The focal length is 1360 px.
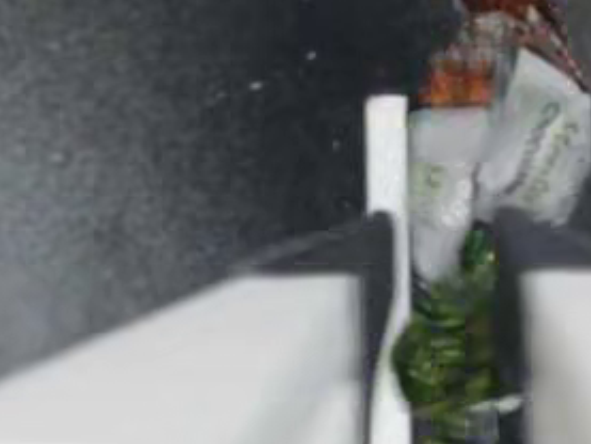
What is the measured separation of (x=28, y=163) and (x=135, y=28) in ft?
0.135

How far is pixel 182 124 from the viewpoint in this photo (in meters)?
0.323

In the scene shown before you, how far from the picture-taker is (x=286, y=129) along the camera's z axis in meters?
0.323

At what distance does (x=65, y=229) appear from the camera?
0.315m

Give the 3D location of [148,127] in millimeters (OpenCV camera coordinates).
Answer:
(-34, -22, 323)

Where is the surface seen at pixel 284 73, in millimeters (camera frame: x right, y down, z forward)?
(-2, -35, 327)

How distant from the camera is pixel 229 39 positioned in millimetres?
330

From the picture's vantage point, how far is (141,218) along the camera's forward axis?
316 millimetres

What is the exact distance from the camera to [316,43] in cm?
33.0

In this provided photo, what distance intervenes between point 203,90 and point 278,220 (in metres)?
0.037

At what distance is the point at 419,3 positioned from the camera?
1.086ft

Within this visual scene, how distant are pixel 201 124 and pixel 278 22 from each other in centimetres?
3.2

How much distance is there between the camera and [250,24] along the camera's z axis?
331mm

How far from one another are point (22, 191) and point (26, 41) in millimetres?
37

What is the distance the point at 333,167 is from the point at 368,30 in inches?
1.43

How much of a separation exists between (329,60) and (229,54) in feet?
0.078

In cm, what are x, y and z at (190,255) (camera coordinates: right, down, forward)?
(-2.4, 0.8, 31.3)

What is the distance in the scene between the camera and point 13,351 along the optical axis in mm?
307
